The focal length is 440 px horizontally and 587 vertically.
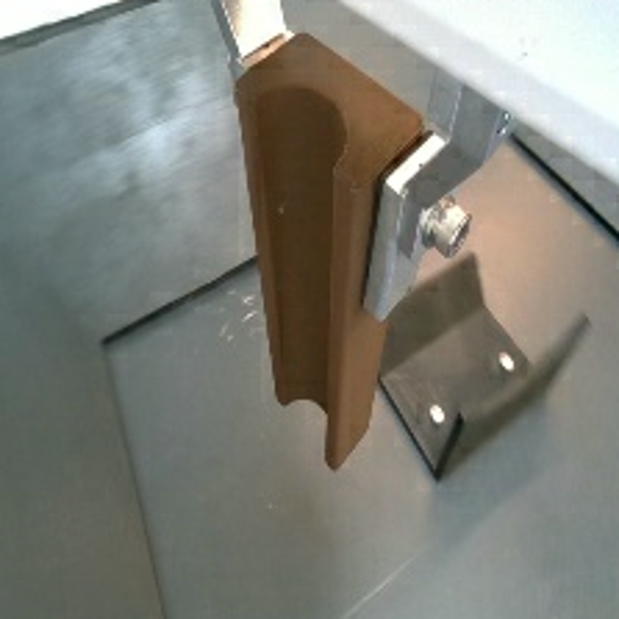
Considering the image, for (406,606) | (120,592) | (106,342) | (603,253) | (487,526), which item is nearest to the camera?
(120,592)

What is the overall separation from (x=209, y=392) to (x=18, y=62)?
263mm

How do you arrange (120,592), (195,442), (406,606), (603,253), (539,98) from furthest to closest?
(603,253)
(195,442)
(406,606)
(120,592)
(539,98)

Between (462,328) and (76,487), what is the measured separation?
1.061ft

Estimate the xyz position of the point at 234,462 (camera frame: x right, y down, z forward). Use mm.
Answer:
(-59, 91, 342)

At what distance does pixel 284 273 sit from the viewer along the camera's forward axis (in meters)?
0.18

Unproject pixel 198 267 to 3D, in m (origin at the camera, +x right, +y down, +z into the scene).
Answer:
(-0.106, -0.030, 0.414)

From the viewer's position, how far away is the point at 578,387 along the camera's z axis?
375mm

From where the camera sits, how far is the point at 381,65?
478 millimetres

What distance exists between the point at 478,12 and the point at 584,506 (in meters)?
0.34

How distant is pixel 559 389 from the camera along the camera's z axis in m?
0.37

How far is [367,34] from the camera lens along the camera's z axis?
1.554ft

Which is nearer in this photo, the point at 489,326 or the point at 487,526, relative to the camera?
the point at 487,526

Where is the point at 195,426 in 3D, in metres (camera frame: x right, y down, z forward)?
(-0.094, 0.072, 0.356)

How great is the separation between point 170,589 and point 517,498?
0.26 m

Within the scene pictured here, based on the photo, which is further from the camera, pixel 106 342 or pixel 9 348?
pixel 106 342

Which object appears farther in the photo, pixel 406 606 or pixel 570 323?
pixel 570 323

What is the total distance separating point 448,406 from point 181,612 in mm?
232

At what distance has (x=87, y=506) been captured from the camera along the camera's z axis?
286 mm

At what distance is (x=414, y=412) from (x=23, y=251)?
344 mm

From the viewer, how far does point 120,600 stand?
266mm

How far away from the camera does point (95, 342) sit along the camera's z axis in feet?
1.25

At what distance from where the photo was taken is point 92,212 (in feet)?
1.24
